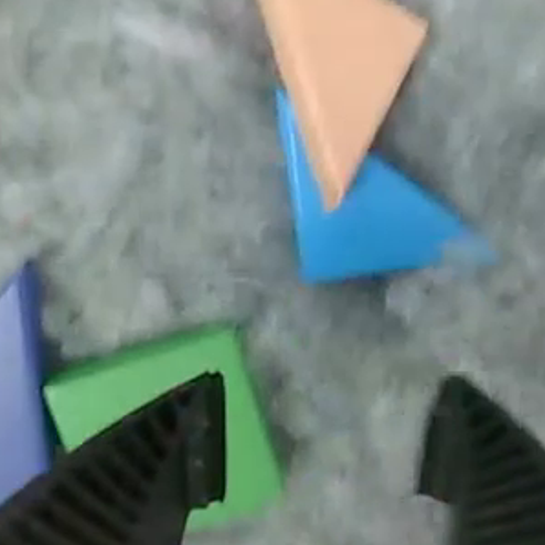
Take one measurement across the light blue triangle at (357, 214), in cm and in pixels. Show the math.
Physical span: about 2.4 cm
Edge pixels: (312, 280), (392, 166)
Span in pixels = sqrt((392 - 312)^2 + (280 - 166)^2) = 139 px
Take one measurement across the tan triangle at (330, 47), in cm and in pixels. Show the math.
Physical span: about 2.4 cm
Edge pixels: (279, 65), (419, 18)
Span in pixels = sqrt((419 - 279)^2 + (65 - 18)^2) = 148 px
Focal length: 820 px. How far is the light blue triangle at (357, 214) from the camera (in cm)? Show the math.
Distance from the camera = focal length * physical span / span in pixels = 820 * 2.4 / 139 = 14.2 cm
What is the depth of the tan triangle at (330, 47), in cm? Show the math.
Distance from the camera = focal length * physical span / span in pixels = 820 * 2.4 / 148 = 13.3 cm
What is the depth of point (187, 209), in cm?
14.9
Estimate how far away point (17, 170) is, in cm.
14.5
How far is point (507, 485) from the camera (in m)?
0.101
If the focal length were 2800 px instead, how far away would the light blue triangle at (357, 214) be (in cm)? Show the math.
Distance from the camera = focal length * physical span / span in pixels = 2800 * 2.4 / 139 = 48.3 cm
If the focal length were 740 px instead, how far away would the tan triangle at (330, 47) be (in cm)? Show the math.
Distance from the camera = focal length * physical span / span in pixels = 740 * 2.4 / 148 = 12.0 cm
